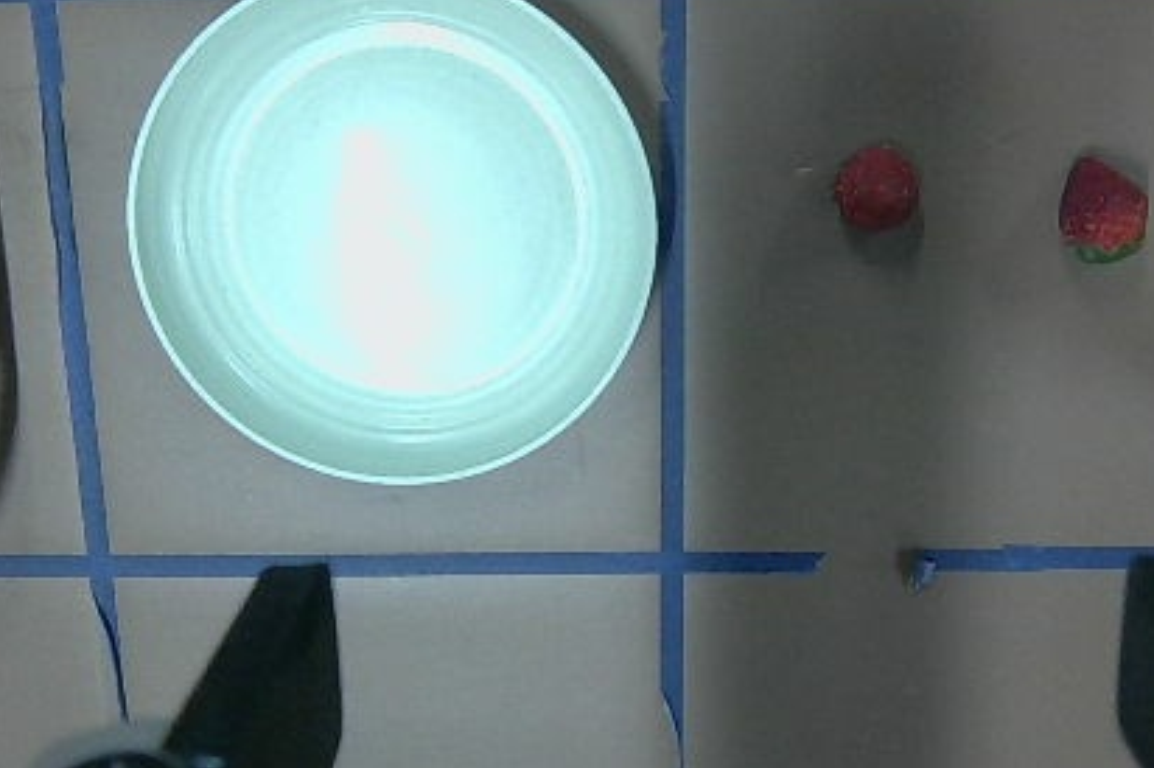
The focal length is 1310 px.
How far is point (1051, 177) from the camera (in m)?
0.503
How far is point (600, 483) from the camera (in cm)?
53.1
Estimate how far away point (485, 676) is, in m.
0.551
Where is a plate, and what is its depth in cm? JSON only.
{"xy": [390, 206], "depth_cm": 50.0}
